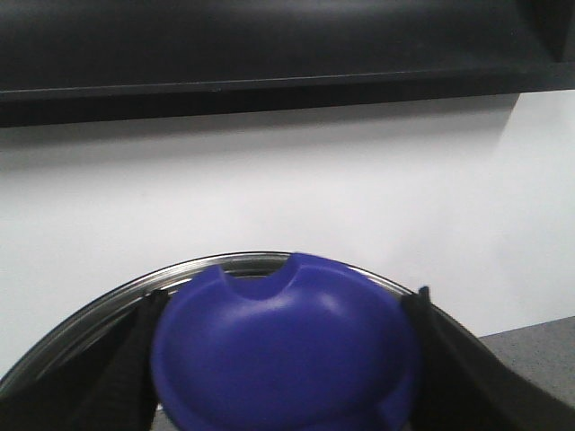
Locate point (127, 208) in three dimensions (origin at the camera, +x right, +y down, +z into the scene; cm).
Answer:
(-13.5, 0.9, 37.3)

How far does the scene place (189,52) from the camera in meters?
0.302

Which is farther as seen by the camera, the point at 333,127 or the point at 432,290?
the point at 432,290

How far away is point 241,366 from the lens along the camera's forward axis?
0.308ft

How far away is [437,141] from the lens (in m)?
0.439

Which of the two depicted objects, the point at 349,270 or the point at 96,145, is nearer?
the point at 349,270

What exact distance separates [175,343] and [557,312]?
1.968ft

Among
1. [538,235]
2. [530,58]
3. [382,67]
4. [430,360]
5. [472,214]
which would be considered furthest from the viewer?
[538,235]

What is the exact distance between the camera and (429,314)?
0.095 metres

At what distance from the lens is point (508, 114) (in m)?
0.451

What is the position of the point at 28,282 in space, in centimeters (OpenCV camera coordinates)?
(-21.4, 7.0, 36.9)

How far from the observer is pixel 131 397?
0.263ft

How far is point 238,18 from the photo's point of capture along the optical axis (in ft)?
1.035

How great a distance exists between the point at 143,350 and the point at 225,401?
0.019m

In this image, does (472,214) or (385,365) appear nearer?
(385,365)

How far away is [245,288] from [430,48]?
31.2 cm

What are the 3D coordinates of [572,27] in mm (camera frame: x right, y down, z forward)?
(228, -137, 358)

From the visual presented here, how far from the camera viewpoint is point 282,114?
1.273 ft

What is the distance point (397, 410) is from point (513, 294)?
0.510m

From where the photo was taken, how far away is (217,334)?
3.76 inches

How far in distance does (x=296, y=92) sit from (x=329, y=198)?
0.449 feet

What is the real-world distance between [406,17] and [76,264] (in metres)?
0.337

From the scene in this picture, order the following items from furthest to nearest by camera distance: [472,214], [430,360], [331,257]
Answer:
1. [472,214]
2. [331,257]
3. [430,360]
